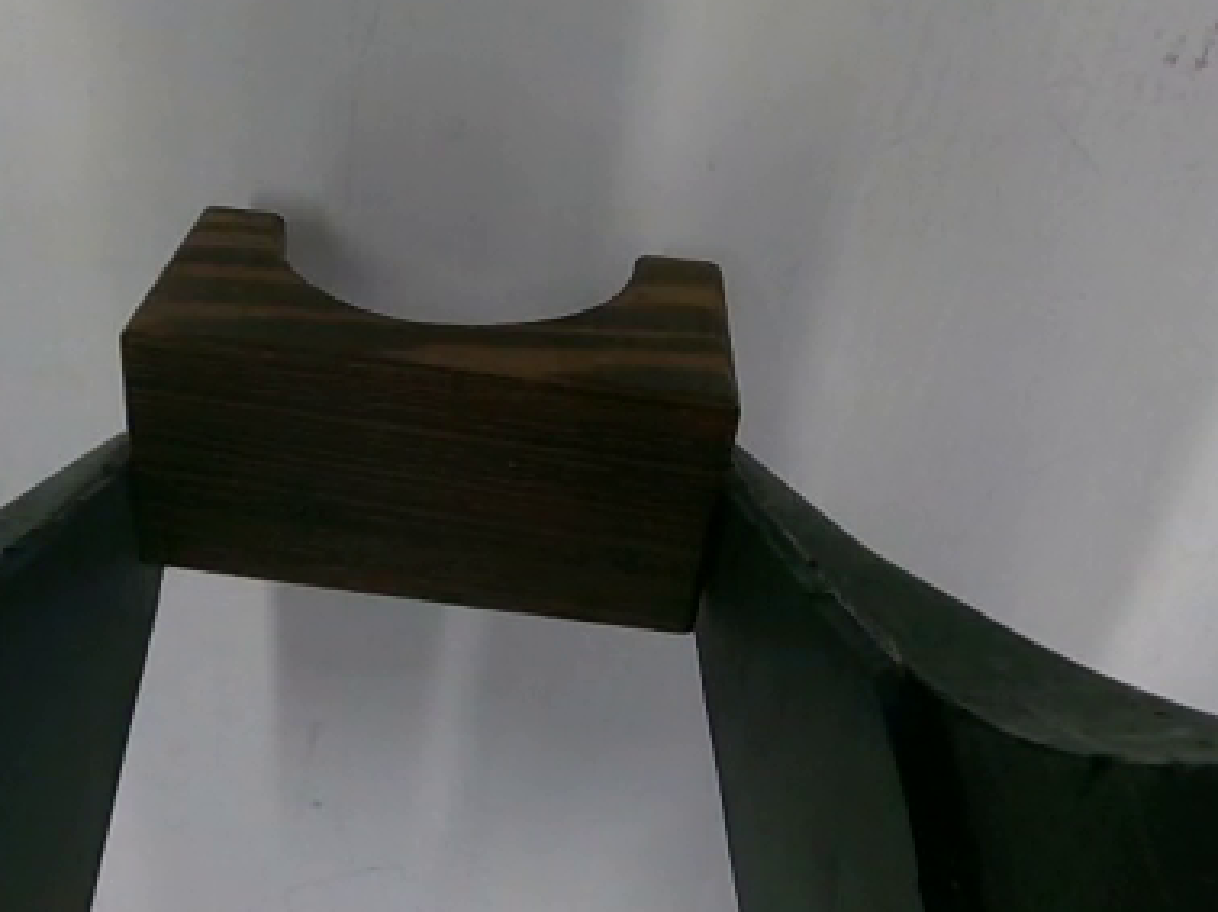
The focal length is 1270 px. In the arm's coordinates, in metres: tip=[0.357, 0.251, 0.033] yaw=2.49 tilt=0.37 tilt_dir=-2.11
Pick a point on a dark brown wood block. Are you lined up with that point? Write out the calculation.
Dark brown wood block: pixel (327, 443)
Where the gripper would land: (425, 463)
Gap right in the picture ≈ -0.008 m
Gap up in the picture ≈ 0.014 m
Picture right, in the arm's axes = (cos(yaw), sin(yaw)) = (cos(2.49), sin(2.49)) = (-0.795, 0.606)
Picture up, in the arm's axes = (-sin(yaw), cos(yaw)) = (-0.606, -0.795)
Move = gap right × picture right + gap up × picture up = -0.008 × (-0.795, 0.606) + 0.014 × (-0.606, -0.795) = (-0.002, -0.016) m
New position = tip + move = (0.357, 0.251) + (-0.002, -0.016) = (0.355, 0.235) m
Length of the move = √((-0.002)² + (-0.016)²) = 0.016 m
Lined up (within 0.02 m)? 0.016 < 0.02, so yes
